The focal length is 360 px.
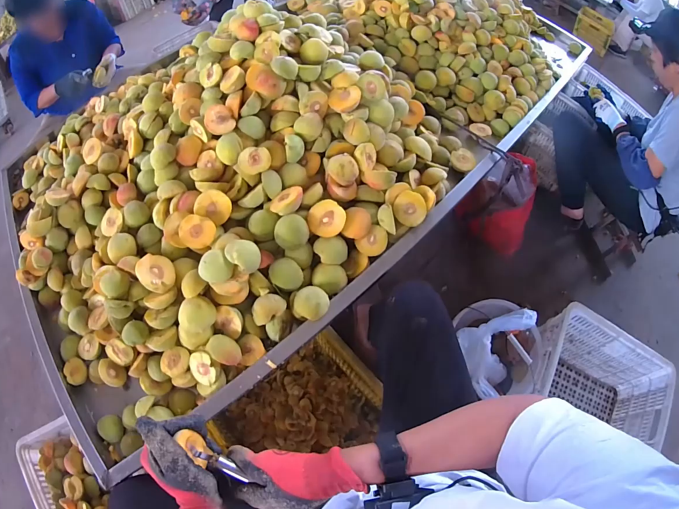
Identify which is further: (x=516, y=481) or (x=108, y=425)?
(x=108, y=425)

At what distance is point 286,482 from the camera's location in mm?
300

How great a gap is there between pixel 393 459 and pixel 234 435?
609mm

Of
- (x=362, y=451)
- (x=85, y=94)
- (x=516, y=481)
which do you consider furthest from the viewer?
(x=85, y=94)

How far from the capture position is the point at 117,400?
0.518m

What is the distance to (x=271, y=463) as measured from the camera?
32.1 cm

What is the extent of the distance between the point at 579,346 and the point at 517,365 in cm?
30.1

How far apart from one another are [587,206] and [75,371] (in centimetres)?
167.7

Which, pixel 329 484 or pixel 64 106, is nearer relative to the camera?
pixel 329 484

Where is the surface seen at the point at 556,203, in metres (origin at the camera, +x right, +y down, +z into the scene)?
(0.859, -0.193, 1.204)

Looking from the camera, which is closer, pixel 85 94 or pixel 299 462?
pixel 299 462

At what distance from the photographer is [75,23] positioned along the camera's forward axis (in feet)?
2.702

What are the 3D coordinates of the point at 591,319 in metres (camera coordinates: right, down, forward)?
(0.674, 0.169, 0.764)

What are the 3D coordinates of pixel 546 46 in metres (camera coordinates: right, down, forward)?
(0.992, -0.932, 1.235)

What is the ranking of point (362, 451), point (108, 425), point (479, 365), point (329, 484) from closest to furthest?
point (329, 484), point (362, 451), point (108, 425), point (479, 365)

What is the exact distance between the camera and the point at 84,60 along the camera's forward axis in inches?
34.96

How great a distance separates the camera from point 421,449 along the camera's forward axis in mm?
319

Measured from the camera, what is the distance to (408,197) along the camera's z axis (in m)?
0.641

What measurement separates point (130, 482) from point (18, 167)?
39.51 inches

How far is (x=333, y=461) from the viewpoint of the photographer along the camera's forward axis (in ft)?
1.050

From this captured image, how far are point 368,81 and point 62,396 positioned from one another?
32.93 inches

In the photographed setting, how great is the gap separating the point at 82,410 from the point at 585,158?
1.675 metres

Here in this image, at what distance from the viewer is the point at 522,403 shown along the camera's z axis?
311mm
